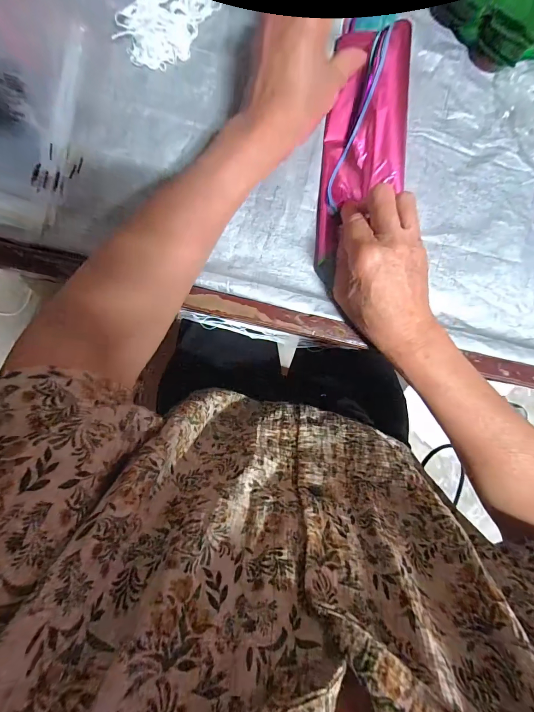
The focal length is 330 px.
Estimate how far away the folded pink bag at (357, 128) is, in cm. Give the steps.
Opposite edges: (351, 22), (333, 254)
True span ≈ 22.5 cm
Span in the image = √((351 - 333)² + (254 - 22)²) = 233 px
Depth = focal length · true span / span in the image = 330 · 22.5 / 233 = 31.9 cm
